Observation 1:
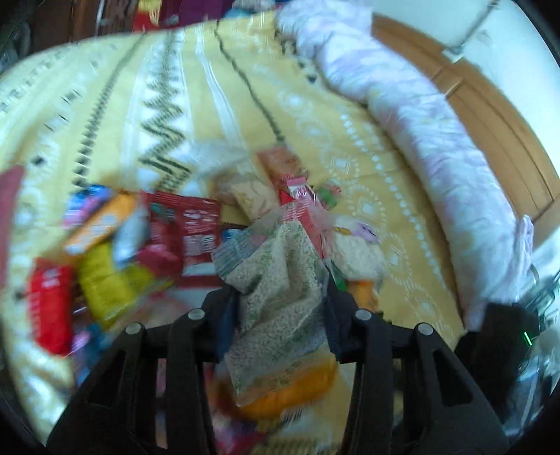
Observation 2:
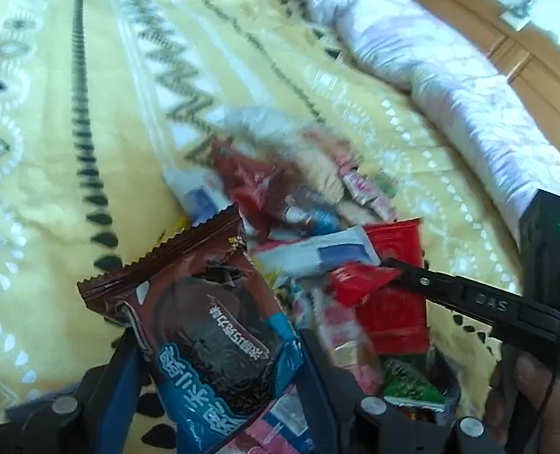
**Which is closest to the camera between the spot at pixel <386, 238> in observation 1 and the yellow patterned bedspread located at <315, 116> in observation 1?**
spot at pixel <386, 238> in observation 1

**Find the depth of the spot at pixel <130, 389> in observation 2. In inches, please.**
3.2

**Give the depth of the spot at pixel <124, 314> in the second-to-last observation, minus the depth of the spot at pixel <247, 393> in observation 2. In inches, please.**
1.8

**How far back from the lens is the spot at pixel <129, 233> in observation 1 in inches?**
6.4

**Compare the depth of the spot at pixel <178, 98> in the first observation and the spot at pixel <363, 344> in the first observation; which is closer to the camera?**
spot at pixel <363, 344> in the first observation

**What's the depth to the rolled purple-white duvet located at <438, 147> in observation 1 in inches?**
13.2

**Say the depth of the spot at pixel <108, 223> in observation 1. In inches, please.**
6.0

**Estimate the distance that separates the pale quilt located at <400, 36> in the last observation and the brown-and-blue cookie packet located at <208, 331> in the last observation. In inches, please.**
32.2

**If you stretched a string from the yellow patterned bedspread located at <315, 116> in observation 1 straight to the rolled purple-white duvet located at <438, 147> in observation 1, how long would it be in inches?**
11.1

